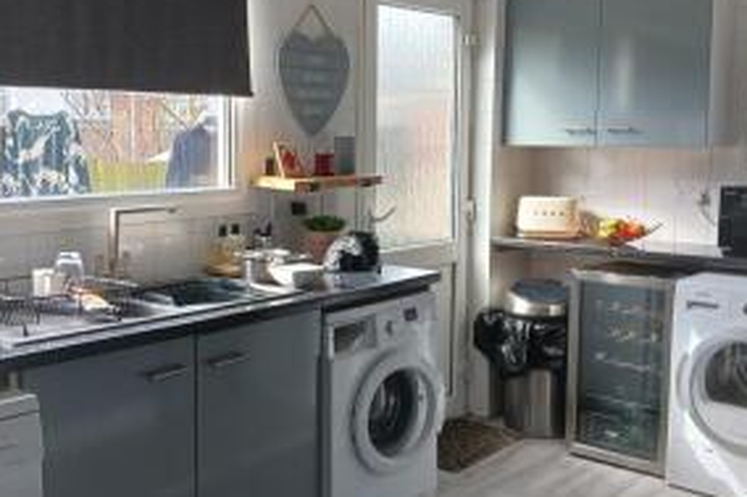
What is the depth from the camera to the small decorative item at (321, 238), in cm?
326.6
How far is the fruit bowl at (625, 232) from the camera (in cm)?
421.2
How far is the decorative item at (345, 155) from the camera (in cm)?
363.6
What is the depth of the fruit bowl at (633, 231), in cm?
421.2
